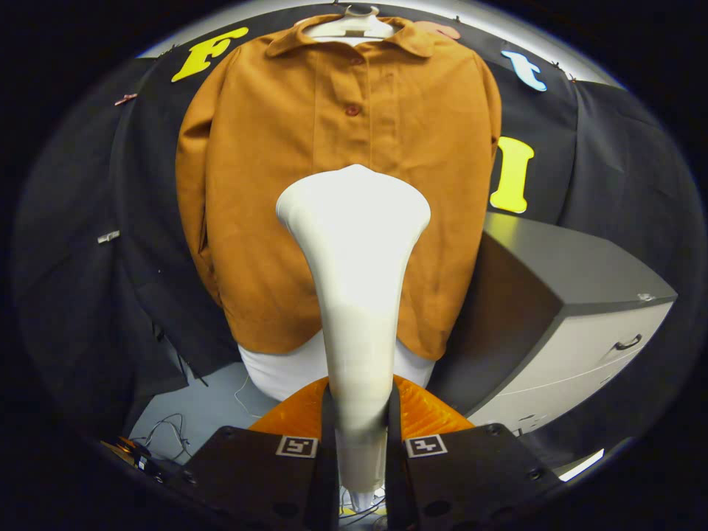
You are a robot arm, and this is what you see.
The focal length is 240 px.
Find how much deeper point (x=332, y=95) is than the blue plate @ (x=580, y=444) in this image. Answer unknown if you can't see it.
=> unknown
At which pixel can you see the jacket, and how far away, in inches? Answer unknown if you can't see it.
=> (x=280, y=138), 9.7 in
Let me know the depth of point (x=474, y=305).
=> approx. 11.5 in
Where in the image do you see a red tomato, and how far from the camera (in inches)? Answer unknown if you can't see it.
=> unknown
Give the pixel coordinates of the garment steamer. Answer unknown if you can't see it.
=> (x=354, y=280)
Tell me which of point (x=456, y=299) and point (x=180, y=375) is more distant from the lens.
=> point (x=180, y=375)
